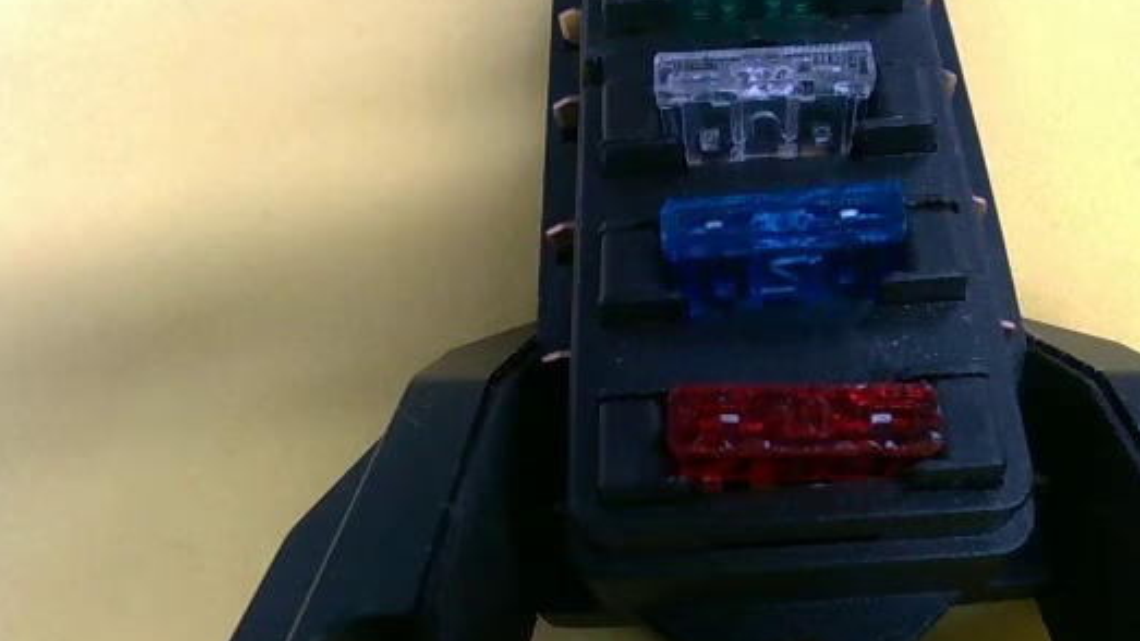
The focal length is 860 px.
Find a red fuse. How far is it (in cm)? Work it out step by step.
Pixel: (759, 437)
Opposite edges: (668, 438), (942, 435)
Apparent size = √((942 - 668)² + (438 - 435)²) = 274 px
Actual size ≈ 2.2 cm
Distance = focal length × actual size / apparent size = 860 × 2.2 / 274 = 6.9 cm
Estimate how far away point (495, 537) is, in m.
0.070
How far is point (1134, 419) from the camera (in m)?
0.068
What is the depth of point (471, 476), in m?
0.065
